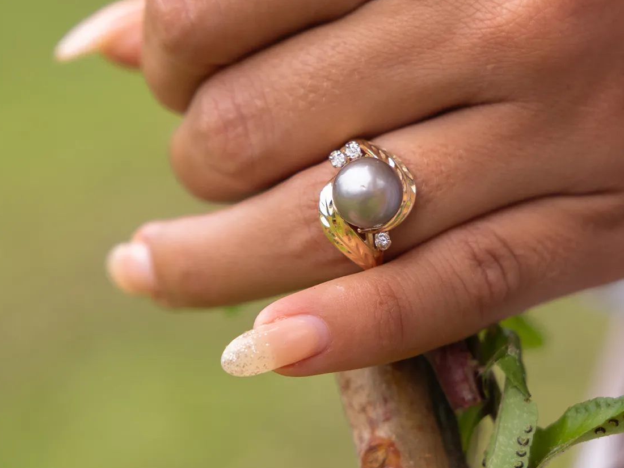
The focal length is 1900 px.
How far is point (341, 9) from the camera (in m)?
0.310
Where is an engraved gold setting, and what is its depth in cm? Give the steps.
Pixel: (357, 236)
Edge pixels: (359, 265), (372, 142)
Size in pixels = sqrt((372 - 359)^2 + (265 - 142)^2) = 124 px
True size: about 2.0 cm
Distance from the camera = focal length * true size / size in pixels = 1900 * 2.0 / 124 = 30.6 cm
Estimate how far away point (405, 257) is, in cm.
30.3
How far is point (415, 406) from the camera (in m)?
0.316
